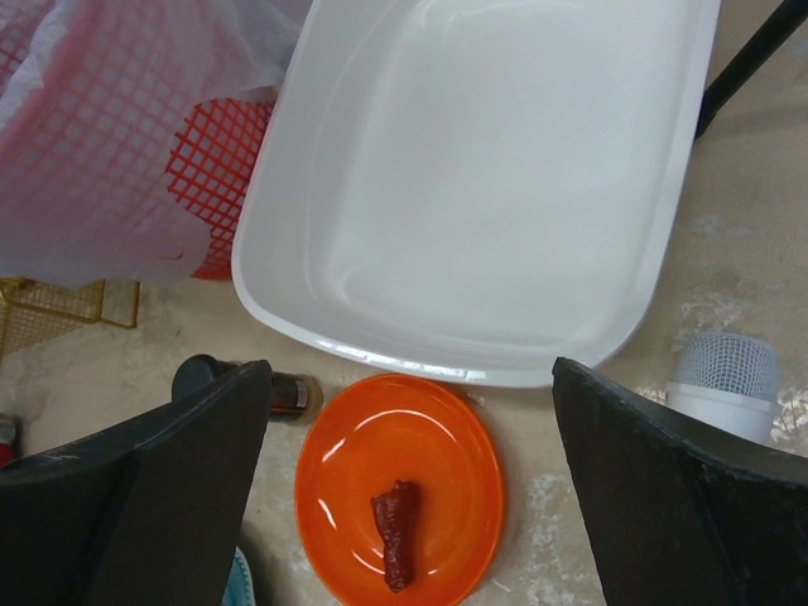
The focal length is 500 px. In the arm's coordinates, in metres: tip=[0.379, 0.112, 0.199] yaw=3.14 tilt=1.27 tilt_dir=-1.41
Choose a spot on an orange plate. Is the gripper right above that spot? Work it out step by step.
Orange plate: at (394, 428)
Where the gripper would land: (548, 431)
Gap right in the image: about -0.102 m
Gap up in the image: about 0.007 m
Image right, in the arm's axes = (cos(yaw), sin(yaw)) = (cos(3.14), sin(3.14)) = (-1.000, 0.002)
Image up, in the arm's axes = (-sin(yaw), cos(yaw)) = (-0.002, -1.000)
Move = gap right * image right + gap up * image up = -0.102 * (-1.000, 0.002) + 0.007 * (-0.002, -1.000) = (0.102, -0.007) m
New position = tip + move = (0.379, 0.112) + (0.102, -0.007) = (0.481, 0.105) m
Distance to move = sqrt(0.102^2 + (-0.007)^2) = 0.102 m
Lined up (within 0.02 m)? 0.102 >= 0.02, so no
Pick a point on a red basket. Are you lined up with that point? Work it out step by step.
Red basket: at (211, 163)
Where the gripper would land: (548, 431)
Gap right in the image: about -0.178 m
Gap up in the image: about 0.172 m
Image right, in the arm's axes = (cos(yaw), sin(yaw)) = (cos(3.14), sin(3.14)) = (-1.000, 0.002)
Image up, in the arm's axes = (-sin(yaw), cos(yaw)) = (-0.002, -1.000)
Move = gap right * image right + gap up * image up = -0.178 * (-1.000, 0.002) + 0.172 * (-0.002, -1.000) = (0.178, -0.172) m
New position = tip + move = (0.379, 0.112) + (0.178, -0.172) = (0.557, -0.060) m
Distance to move = sqrt(0.178^2 + (-0.172)^2) = 0.248 m
Lined up (within 0.02 m)? 0.248 >= 0.02, so no
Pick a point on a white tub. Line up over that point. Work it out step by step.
White tub: at (461, 202)
Where the gripper would land: (548, 431)
Gap right in the image: about -0.046 m
Gap up in the image: about 0.166 m
Image right, in the arm's axes = (cos(yaw), sin(yaw)) = (cos(3.14), sin(3.14)) = (-1.000, 0.002)
Image up, in the arm's axes = (-sin(yaw), cos(yaw)) = (-0.002, -1.000)
Move = gap right * image right + gap up * image up = -0.046 * (-1.000, 0.002) + 0.166 * (-0.002, -1.000) = (0.046, -0.166) m
New position = tip + move = (0.379, 0.112) + (0.046, -0.166) = (0.425, -0.054) m
Distance to move = sqrt(0.046^2 + (-0.166)^2) = 0.172 m
Lined up before the move (within 0.02 m)? 0.172 >= 0.02, so no
